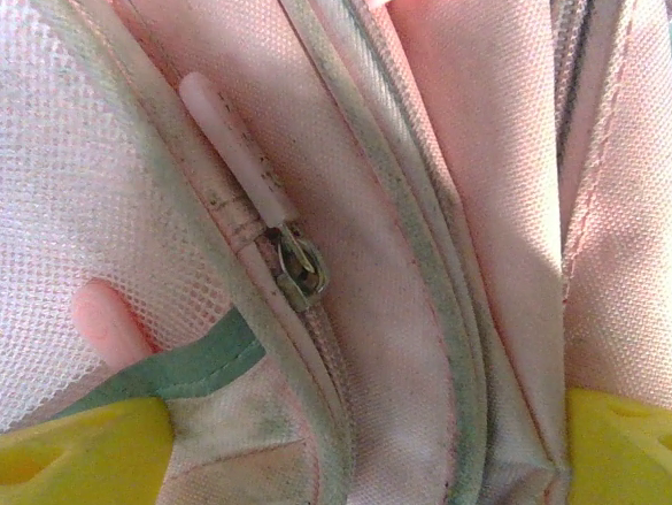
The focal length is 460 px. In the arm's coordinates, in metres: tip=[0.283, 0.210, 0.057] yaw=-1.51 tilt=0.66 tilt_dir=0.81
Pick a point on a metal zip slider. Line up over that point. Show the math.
Metal zip slider: at (299, 270)
Where the gripper would land: (356, 417)
Offset right in the picture: about -0.006 m
Offset up in the picture: about 0.030 m
Picture right, in the arm's axes = (cos(yaw), sin(yaw)) = (cos(-1.51), sin(-1.51)) = (0.061, -0.998)
Picture up, in the arm's axes = (-sin(yaw), cos(yaw)) = (0.998, 0.061)
Move = offset right * picture right + offset up * picture up = -0.006 * (0.061, -0.998) + 0.030 * (0.998, 0.061) = (0.030, 0.008) m
Target = tip + move = (0.283, 0.210) + (0.030, 0.008) = (0.313, 0.218) m
Distance to move = sqrt(0.030^2 + 0.008^2) = 0.031 m
Lined up before moving (within 0.02 m)? 0.031 >= 0.02, so no
